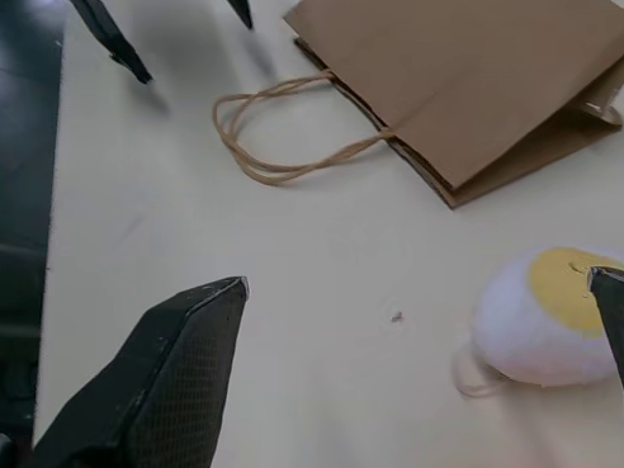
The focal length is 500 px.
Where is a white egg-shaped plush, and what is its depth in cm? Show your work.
Position in the image: (538, 331)
Edge pixels: (526, 382), (585, 247)
Span in the image = √((585 - 526)² + (382 - 247)²) = 147 px
True span ≈ 6.6 cm
Depth = focal length × true span / span in the image = 500 × 6.6 / 147 = 22.4 cm
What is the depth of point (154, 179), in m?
0.29
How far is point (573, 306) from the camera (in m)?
0.21
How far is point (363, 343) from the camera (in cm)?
24.1
